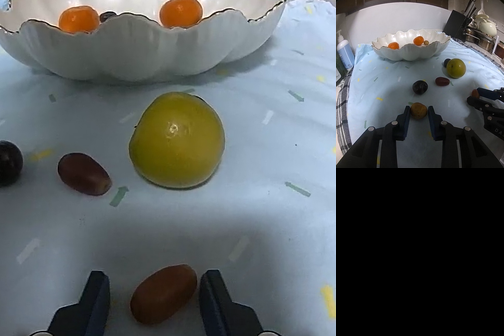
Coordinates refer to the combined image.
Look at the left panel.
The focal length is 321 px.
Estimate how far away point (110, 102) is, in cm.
22.6
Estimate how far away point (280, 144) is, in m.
0.187
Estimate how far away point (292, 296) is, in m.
0.120
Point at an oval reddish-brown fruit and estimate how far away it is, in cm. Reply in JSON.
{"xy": [163, 294], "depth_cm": 11.5}
